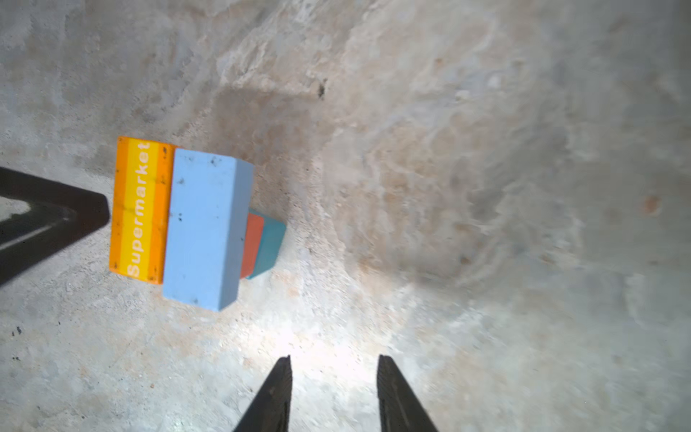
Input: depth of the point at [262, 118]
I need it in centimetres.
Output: 15.5 centimetres
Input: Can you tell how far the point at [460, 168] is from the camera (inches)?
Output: 5.3 inches
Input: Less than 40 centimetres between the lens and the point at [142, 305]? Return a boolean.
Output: True
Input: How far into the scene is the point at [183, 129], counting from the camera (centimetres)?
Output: 16.7 centimetres
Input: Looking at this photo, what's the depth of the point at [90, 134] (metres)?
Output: 0.183 metres
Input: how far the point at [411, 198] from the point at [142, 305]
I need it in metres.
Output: 0.208 metres
